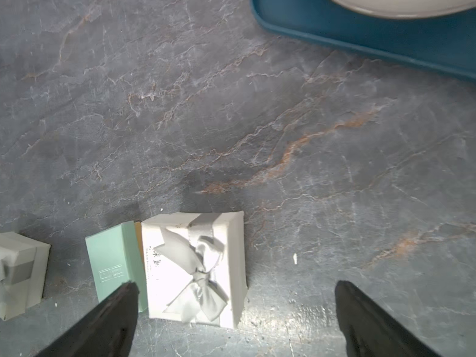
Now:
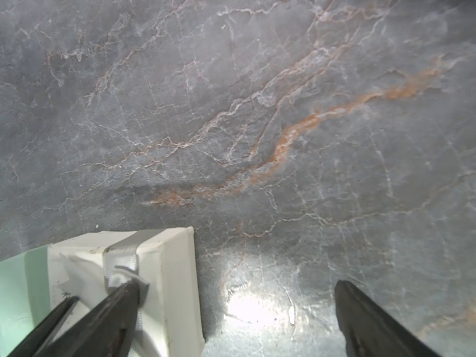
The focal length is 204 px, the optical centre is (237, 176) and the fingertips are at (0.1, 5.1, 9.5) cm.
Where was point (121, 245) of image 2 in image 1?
[199, 222]
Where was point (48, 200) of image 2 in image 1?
[124, 193]
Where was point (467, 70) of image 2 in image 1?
[388, 112]
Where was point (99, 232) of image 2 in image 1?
[172, 213]
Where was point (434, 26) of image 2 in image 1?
[370, 88]
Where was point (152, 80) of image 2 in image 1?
[204, 114]
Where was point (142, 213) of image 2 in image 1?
[195, 199]
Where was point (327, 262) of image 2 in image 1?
[316, 223]
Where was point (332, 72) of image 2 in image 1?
[315, 111]
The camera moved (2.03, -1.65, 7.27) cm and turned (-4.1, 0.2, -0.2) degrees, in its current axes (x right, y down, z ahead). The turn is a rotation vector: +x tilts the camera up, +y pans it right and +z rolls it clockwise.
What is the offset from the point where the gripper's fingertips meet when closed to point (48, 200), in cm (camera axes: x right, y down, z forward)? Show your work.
In image 1: (124, 193)
Lens distortion: small
Without the rotation = (124, 193) rotated by (4.1, -0.2, 0.2) degrees = (123, 178)
Parallax in x = 123 − 48 = 75 px
Pixels from centre = 123 − 237 = -114 px
Depth = (focal length × move right − pixels from centre × move ahead) ÷ parallax = (204 × 2.03 − (-114) × 7.27) ÷ 75 = (414.12 − (-828.78)) ÷ 75 = 1242.9 ÷ 75 = 16.6 cm
Right of the camera = (x − centre x) × depth ÷ focal length = (48 − 237) × 16.6 ÷ 204 = -15.4 cm
Down from the camera = (y − centre y) × depth ÷ focal length = (200 − 176) × 16.6 ÷ 204 = 2.0 cm
From the fingertips = (right, down, depth) − fingertips = (-15.4, 2.0, 16.6) − (0.1, 5.1, 9.5) = (-15.5, -3.1, 7.1) cm
Would closing now pinch that exact spot? no
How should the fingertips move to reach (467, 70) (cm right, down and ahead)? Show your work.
In image 1: (388, 112)
Lens distortion: small
Without the rotation = (388, 112) rotated by (4.1, -0.2, 0.2) degrees = (391, 96)
Parallax in x = 391 − 467 = -76 px
Pixels from centre = 391 − 237 = 154 px
Depth = (focal length × move right − pixels from centre × move ahead) ÷ parallax = (204 × 2.03 − 154 × 7.27) ÷ (-76) = (414.12 − 1119.58) ÷ (-76) = -705.46 ÷ (-76) = 9.3 cm
Right of the camera ≈ 10.6 cm
Down from the camera ≈ -4.5 cm
From the fingertips = (right, down, depth) − fingertips = (10.6, -4.5, 9.3) − (0.1, 5.1, 9.5) = (10.5, -9.6, -0.2) cm
Would closing now pinch that exact spot? no
